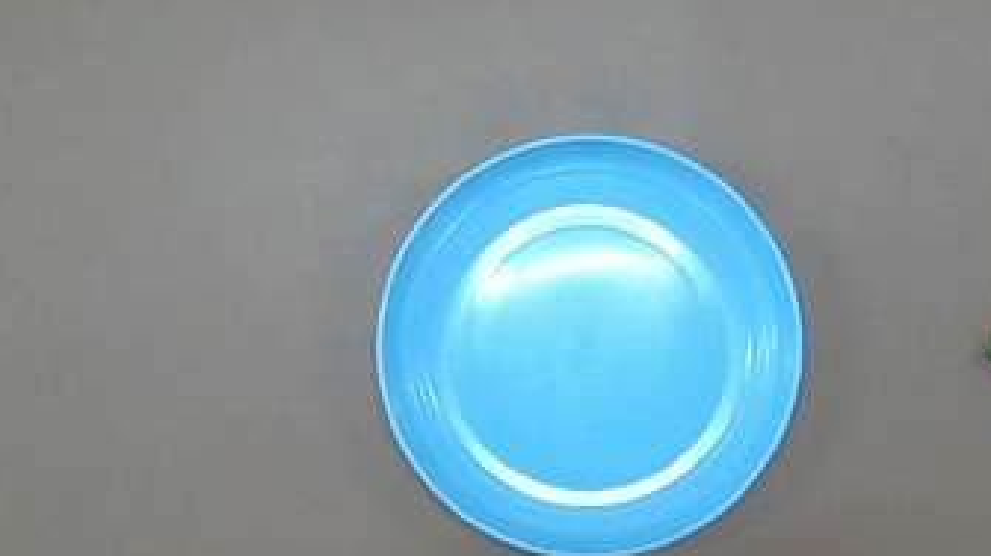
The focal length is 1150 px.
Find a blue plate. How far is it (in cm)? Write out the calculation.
Position in the image: (590, 335)
Edge pixels: (377, 347), (800, 347)
Size in the image = 800 - 377 = 423 px
Actual size ≈ 19.8 cm
Distance = focal length * actual size / size in the image = 1150 * 19.8 / 423 = 53.8 cm
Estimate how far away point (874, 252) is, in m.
0.552
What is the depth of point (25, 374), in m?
0.560
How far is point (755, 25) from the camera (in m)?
0.545
